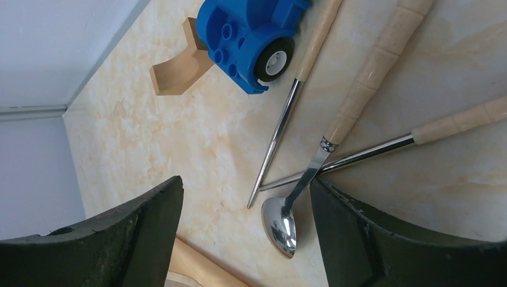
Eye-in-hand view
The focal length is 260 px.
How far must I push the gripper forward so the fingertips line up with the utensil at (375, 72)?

0.8 in

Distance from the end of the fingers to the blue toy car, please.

3.3 in

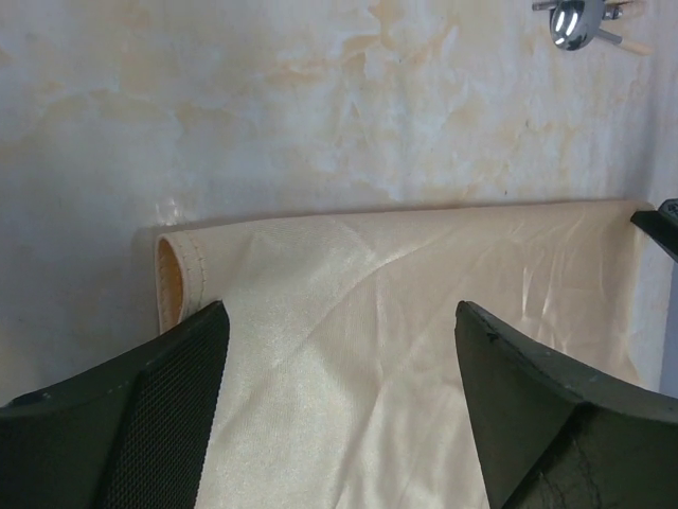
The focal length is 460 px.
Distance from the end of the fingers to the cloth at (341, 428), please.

3.1 in

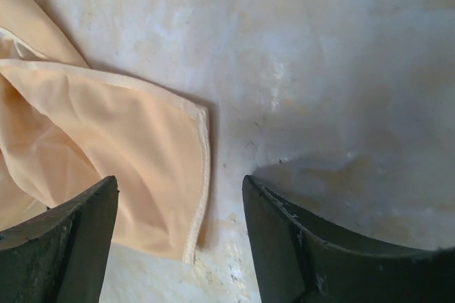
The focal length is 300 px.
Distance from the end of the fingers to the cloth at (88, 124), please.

4.5 in

